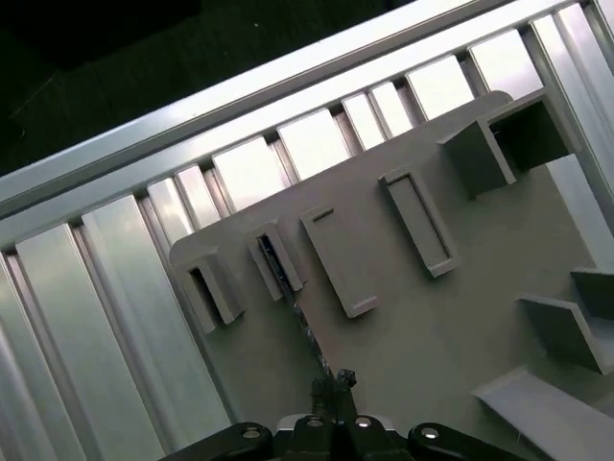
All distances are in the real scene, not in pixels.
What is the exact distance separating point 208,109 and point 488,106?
15.6 centimetres

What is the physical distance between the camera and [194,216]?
0.21 metres

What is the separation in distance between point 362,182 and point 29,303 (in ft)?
0.64

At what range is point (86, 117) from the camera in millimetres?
1040

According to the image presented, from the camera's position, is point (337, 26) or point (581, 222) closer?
point (581, 222)

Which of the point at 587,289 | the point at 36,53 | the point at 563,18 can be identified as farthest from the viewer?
the point at 36,53

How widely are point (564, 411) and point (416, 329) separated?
0.07 m

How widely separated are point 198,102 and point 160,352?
0.459ft

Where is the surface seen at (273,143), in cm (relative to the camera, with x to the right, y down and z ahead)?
(-1.8, -5.3, 21.7)

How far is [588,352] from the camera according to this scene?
167 mm

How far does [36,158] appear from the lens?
1.04 metres

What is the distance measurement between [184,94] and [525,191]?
102.2cm

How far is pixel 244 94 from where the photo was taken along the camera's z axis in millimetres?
212

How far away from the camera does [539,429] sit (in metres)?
0.16

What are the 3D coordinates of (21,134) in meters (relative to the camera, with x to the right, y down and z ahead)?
(-0.785, -0.278, 1.038)

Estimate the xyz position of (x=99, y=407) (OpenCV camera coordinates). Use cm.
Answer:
(-11.2, 9.4, 20.5)

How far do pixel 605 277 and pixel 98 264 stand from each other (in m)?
0.26

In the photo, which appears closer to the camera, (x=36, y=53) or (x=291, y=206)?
(x=291, y=206)

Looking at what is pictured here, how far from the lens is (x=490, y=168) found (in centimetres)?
17.5

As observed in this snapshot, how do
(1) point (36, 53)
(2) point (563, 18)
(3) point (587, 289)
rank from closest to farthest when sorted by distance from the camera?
1. (3) point (587, 289)
2. (2) point (563, 18)
3. (1) point (36, 53)

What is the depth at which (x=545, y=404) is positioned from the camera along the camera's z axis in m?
0.17

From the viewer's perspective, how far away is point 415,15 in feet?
0.71
